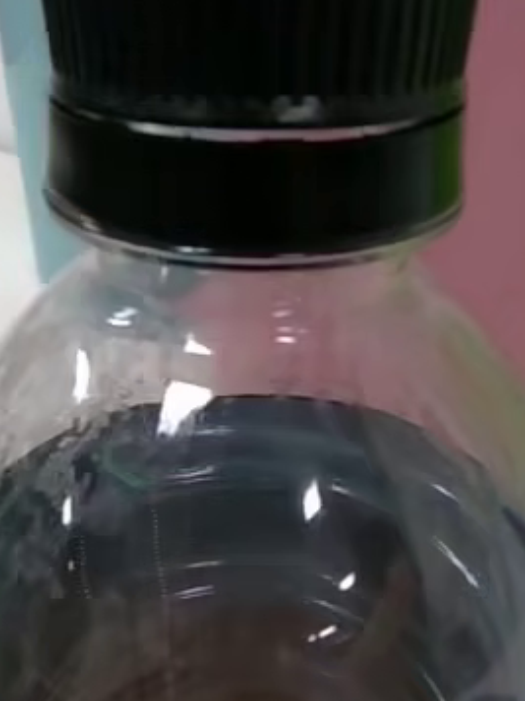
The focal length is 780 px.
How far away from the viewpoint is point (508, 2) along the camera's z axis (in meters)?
0.177

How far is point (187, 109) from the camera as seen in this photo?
7.4 centimetres

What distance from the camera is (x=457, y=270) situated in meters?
0.210

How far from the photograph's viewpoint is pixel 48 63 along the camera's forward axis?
1.117 ft

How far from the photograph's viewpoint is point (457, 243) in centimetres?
20.6

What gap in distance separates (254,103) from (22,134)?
332 millimetres

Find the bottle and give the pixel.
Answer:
[240,568]

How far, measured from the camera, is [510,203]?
0.202 m

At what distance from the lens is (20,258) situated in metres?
0.454

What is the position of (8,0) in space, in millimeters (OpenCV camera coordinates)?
(-110, -150, 340)

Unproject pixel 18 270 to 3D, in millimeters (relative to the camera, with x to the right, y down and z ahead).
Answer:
(-139, -45, 440)

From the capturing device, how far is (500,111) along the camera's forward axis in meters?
0.190
